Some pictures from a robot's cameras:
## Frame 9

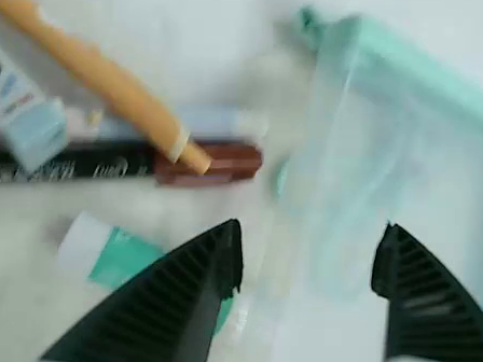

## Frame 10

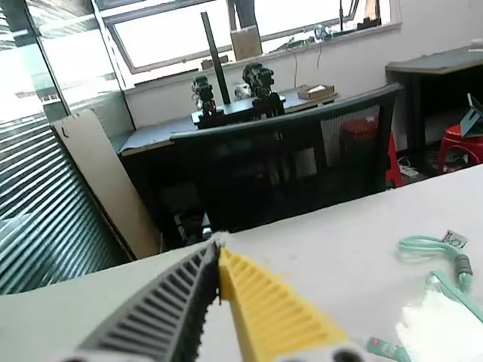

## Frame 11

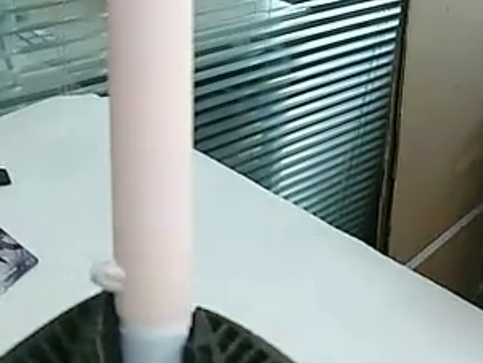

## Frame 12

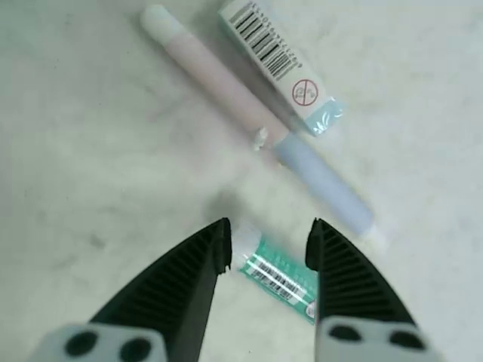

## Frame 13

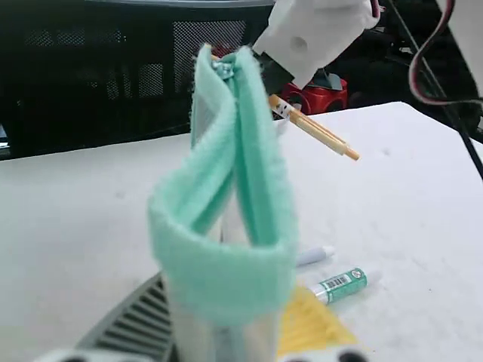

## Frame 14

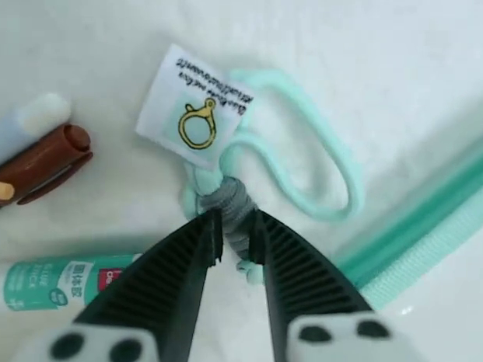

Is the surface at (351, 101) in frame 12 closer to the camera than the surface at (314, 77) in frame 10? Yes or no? yes
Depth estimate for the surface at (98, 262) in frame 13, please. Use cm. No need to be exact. 33
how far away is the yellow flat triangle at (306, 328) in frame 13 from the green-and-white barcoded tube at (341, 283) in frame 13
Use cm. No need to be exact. 19
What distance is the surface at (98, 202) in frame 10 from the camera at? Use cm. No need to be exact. 111
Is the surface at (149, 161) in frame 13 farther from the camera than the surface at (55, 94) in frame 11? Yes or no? no
